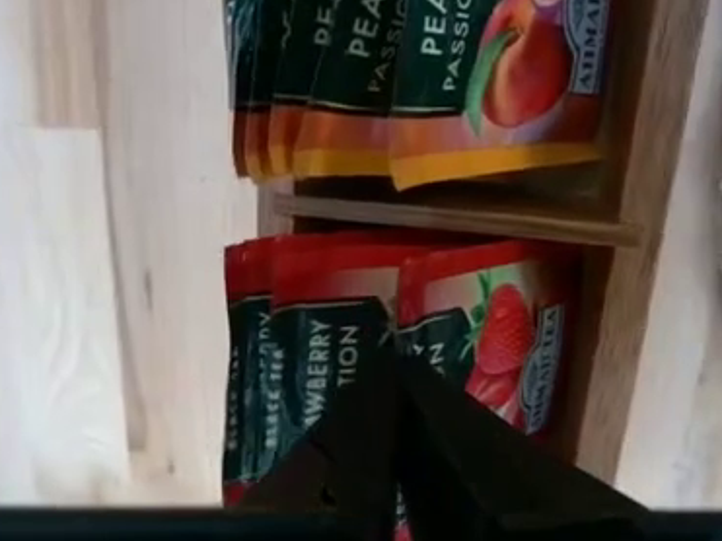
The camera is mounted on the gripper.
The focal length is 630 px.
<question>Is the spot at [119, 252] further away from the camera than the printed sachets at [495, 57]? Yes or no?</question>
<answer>Yes</answer>
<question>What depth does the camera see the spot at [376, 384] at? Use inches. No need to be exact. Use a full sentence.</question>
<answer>The spot at [376, 384] is at a depth of 4 inches.</answer>
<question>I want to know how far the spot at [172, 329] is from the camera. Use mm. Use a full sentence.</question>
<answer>The depth of the spot at [172, 329] is 206 millimetres.</answer>
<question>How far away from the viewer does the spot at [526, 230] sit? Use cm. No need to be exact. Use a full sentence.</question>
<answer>The depth of the spot at [526, 230] is 12 centimetres.</answer>
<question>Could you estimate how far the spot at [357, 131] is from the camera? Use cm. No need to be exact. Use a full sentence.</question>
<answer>The distance from the camera to the spot at [357, 131] is 11 centimetres.</answer>
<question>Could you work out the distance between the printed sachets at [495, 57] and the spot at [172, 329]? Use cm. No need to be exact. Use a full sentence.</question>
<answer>Between the printed sachets at [495, 57] and the spot at [172, 329], the distance is 14 centimetres.</answer>
